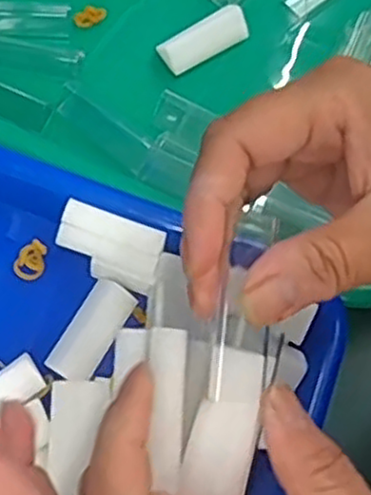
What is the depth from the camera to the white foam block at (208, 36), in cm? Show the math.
Edges: (162, 62), (245, 18)
Actual span parallel to the image plane ≈ 4.8 cm
Span in the image = √((245 − 162)² + (62 − 18)²) = 94 px
Focal length ≈ 710 px
Depth = focal length × actual span / span in the image = 710 × 4.8 / 94 = 36.3 cm
